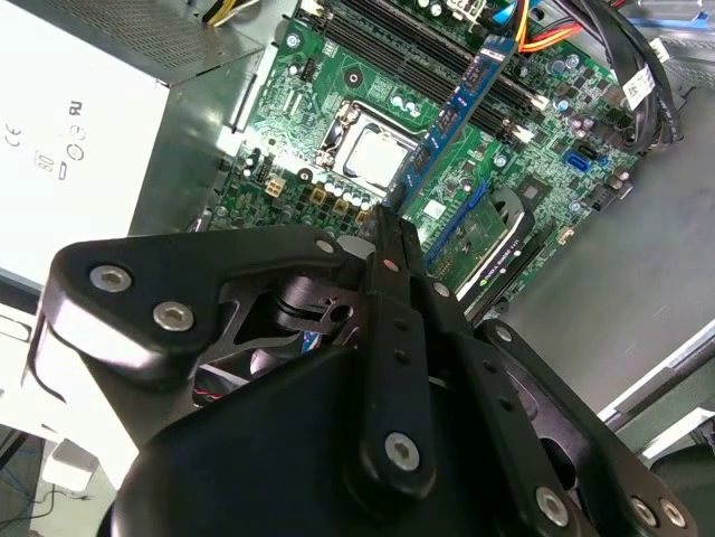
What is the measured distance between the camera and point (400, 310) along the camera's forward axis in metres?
0.101

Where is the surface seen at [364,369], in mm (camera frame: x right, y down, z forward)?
(2, 19, 80)

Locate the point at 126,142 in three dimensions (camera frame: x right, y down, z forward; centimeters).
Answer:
(-8.7, -4.6, 16.7)

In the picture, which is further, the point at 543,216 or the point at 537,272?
the point at 537,272

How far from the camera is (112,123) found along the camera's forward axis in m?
0.163

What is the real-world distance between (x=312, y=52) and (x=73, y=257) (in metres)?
0.243

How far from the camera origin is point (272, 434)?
66 millimetres

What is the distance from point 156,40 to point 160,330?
169 mm

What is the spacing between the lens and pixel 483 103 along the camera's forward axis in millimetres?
283

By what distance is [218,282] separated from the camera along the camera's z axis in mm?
86

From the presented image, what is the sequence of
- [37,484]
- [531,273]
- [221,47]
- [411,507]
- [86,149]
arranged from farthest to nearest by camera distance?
1. [37,484]
2. [531,273]
3. [221,47]
4. [86,149]
5. [411,507]

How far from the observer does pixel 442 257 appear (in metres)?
0.318

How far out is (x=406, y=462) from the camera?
0.063 meters

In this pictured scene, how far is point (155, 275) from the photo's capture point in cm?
8.0

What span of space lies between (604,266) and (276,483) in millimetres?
290

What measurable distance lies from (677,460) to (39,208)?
1.288 m

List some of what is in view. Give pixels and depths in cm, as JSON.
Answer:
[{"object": "ram", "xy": [457, 112], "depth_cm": 17.2}]

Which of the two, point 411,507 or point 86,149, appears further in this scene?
point 86,149
